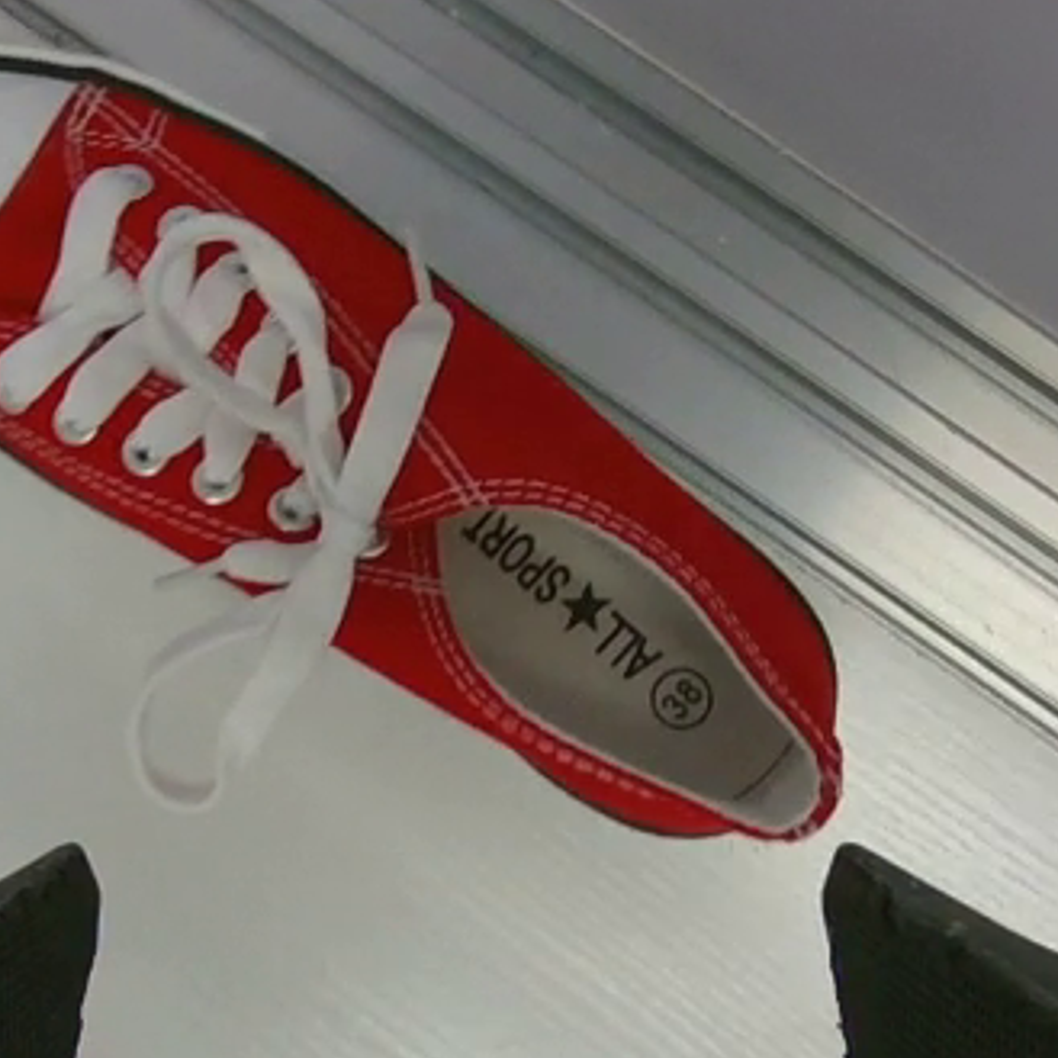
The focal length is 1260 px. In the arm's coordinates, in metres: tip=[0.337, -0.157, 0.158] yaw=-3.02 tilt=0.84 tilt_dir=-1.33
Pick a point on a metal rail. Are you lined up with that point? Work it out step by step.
Metal rail: pixel (1056, 538)
Going straight down, the gripper lands at: (542, 769)
Error right in the picture ≈ 0.114 m
Error up in the picture ≈ 0.052 m
Picture right, in the arm's axes = (cos(yaw), sin(yaw)) = (cos(-3.02), sin(-3.02)) = (-0.993, -0.121)
Picture up, in the arm's axes = (-sin(yaw), cos(yaw)) = (0.121, -0.993)
Move = error right × picture right + error up × picture up = 0.114 × (-0.993, -0.121) + 0.052 × (0.121, -0.993) = (-0.107, -0.065) m
New position = tip + move = (0.337, -0.157) + (-0.107, -0.065) = (0.230, -0.222) m
Length of the move = √((-0.107)² + (-0.065)²) = 0.125 m
Lined up (within 0.02 m)? 0.125 ≥ 0.02, so no
